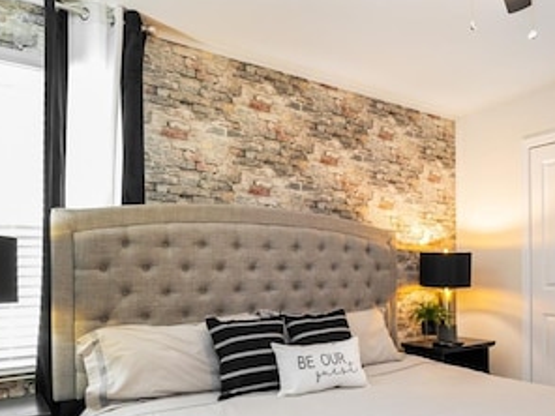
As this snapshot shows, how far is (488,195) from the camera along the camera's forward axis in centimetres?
408

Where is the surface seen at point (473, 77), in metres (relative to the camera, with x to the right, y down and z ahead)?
(1.44, -0.94, 3.57)

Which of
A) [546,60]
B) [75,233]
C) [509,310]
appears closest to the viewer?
[75,233]

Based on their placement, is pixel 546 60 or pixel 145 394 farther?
pixel 546 60

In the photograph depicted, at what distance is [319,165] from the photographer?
12.1ft

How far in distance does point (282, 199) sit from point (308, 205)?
0.21m

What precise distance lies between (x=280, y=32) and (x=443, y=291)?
7.95 feet

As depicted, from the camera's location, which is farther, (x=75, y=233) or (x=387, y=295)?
(x=387, y=295)

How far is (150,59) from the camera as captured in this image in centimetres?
321

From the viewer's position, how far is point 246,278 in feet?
9.85

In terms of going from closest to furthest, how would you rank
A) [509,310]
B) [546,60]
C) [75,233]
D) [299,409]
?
[299,409]
[75,233]
[546,60]
[509,310]

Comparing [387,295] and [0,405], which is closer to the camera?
[0,405]

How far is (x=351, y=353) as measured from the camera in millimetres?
2525

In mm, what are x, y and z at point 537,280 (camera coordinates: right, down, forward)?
(2061, 567, 3605)

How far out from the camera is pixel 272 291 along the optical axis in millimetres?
3068

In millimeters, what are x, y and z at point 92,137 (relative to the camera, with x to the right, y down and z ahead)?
(-944, -345, 2920)

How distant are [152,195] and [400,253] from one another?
2001 millimetres

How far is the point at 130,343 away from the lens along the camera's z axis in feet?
8.06

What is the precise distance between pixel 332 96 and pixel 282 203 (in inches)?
37.4

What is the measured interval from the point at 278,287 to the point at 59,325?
46.4 inches

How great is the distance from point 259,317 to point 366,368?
27.8 inches

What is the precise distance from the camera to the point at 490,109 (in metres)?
4.16

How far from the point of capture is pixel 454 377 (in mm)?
2489
